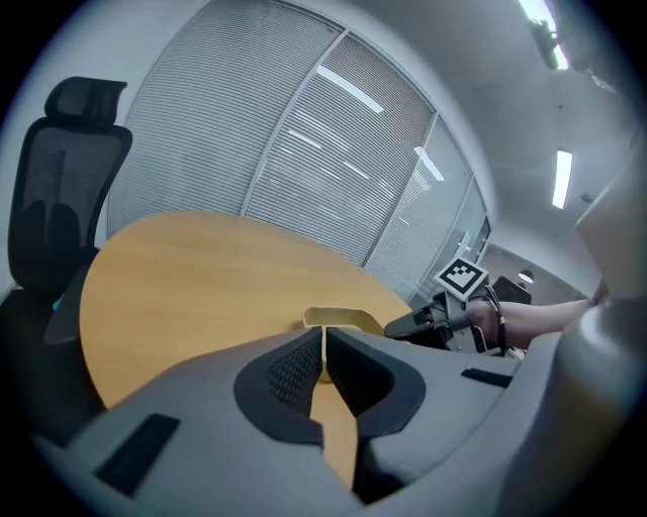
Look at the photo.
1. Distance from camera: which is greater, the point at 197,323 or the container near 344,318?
the container near 344,318
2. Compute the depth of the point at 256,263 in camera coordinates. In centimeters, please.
44.9 centimeters
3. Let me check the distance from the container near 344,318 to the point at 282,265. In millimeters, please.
296 millimeters
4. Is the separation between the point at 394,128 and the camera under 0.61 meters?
no
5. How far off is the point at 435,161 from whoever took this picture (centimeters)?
139.7 centimeters
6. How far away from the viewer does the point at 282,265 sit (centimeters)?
52.4 centimeters
